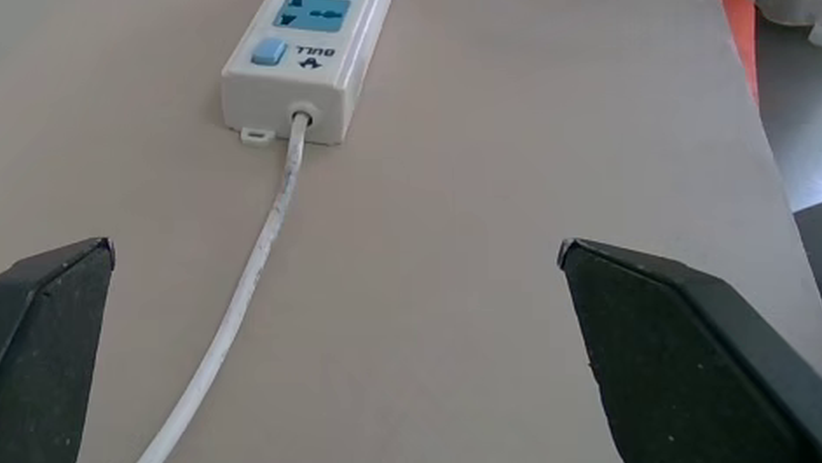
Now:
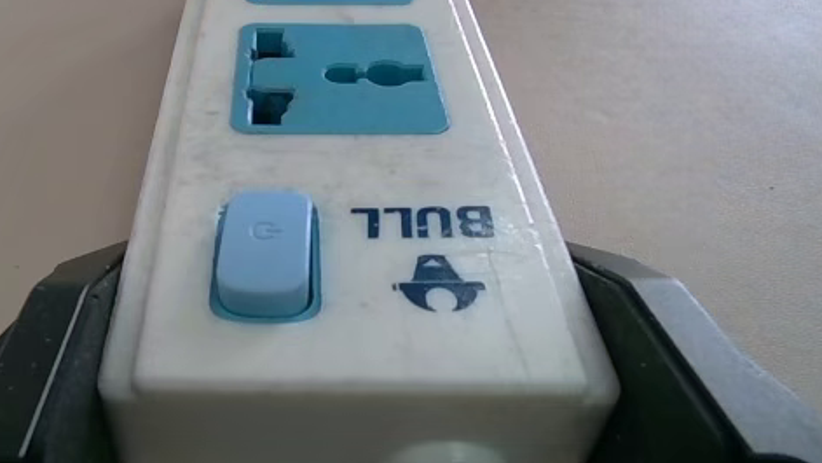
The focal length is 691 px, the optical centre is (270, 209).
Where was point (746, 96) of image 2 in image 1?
[543, 73]
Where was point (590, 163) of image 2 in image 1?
[446, 83]
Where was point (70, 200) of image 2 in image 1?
[227, 54]
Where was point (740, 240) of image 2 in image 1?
[486, 119]
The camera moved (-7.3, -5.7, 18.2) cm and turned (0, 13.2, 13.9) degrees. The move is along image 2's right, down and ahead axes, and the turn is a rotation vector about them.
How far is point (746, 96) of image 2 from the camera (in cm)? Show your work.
In image 1: (543, 73)
Lens distortion: too large to triangulate
Depth ≈ 15.1 cm
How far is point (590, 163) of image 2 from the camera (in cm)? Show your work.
In image 1: (446, 83)
Lens distortion: small
With the camera's turn undone = (446, 83) rotated by (0, -13.2, -13.9) degrees = (251, 68)
Disparity in x = 251 − 590 = -339 px
Pixels from centre = 251 − 270 = -19 px
Depth = (focal length × move right − pixels from centre × move ahead) ÷ disparity = (691 × (-7.3) − (-19) × 18.2) ÷ (-339) = (-5044.3 − (-345.8)) ÷ (-339) = -4698.5 ÷ (-339) = 13.9 cm
